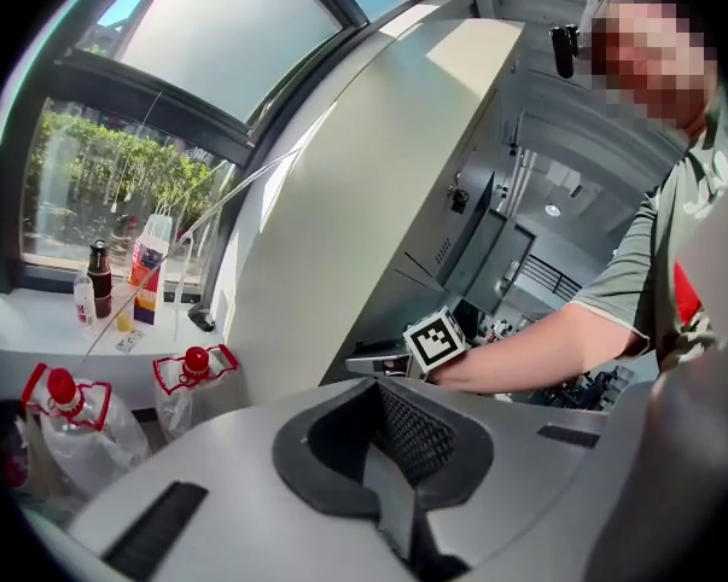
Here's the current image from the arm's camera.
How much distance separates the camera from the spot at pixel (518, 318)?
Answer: 502.3 cm
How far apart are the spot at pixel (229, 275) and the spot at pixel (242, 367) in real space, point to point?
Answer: 32.3 cm
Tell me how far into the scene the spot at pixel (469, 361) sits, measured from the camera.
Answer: 23.9 cm
